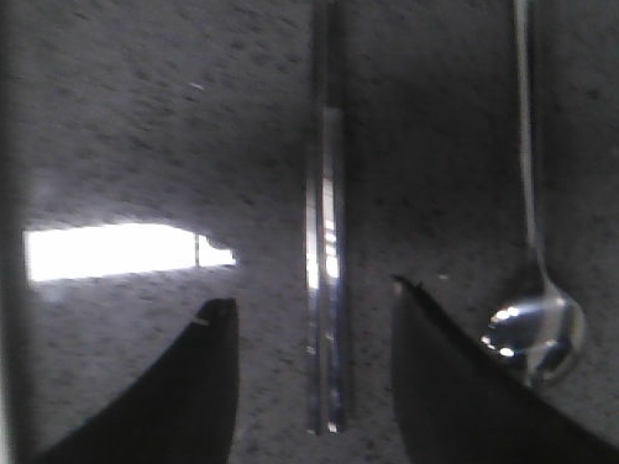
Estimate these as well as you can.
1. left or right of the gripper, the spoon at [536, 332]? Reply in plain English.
Aligning the TCP with the spoon at [536, 332] requires a shift to the right.
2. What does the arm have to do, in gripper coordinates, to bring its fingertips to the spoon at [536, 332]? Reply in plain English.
The fingertips will meet the spoon at [536, 332] after a gripper-frame move of 7.7 centimeters to the right, 5.6 centimeters down and 8.4 centimeters forward.
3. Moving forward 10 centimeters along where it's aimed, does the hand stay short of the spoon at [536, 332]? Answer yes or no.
no
